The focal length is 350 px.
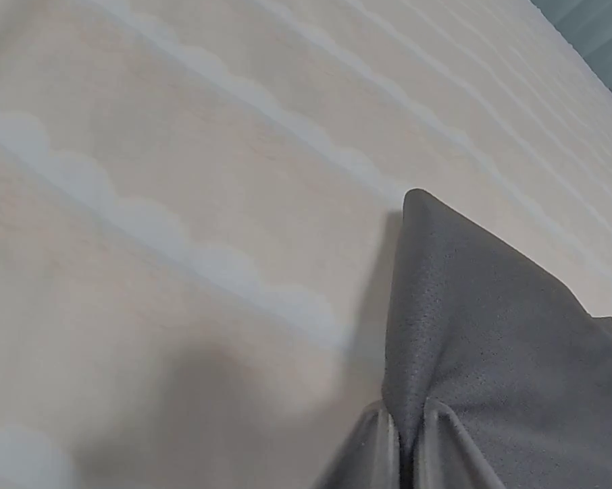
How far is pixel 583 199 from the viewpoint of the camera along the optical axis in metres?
0.283

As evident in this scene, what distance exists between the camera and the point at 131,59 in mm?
135

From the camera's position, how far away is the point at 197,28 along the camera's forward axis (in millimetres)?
155

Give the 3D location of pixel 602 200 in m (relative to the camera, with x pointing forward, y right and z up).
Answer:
(0.315, 0.346, 0.051)

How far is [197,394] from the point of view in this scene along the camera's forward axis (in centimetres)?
10.0

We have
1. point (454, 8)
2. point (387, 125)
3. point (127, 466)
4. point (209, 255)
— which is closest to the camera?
point (127, 466)

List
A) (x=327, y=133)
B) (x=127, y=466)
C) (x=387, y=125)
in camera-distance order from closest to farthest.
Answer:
(x=127, y=466) → (x=327, y=133) → (x=387, y=125)

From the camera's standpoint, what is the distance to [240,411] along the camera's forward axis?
4.02 inches

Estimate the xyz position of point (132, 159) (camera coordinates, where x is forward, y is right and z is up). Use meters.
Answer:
(0.121, -0.062, 0.029)

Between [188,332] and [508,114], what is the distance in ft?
1.017

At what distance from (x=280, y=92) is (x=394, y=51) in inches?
4.61

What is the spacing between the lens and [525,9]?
63.9 centimetres

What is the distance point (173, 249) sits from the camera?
0.377 ft

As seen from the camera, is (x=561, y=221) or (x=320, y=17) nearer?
(x=320, y=17)

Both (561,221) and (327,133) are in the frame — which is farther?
(561,221)

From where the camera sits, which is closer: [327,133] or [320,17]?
[327,133]

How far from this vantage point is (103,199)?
0.111 meters

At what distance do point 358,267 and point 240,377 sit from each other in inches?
2.47

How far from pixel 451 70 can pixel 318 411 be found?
0.894 feet

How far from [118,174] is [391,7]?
0.262 meters

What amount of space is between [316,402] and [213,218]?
7.1 cm

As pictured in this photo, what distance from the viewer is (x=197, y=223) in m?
0.122

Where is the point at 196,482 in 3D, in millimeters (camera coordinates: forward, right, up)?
(89, -34, -65)
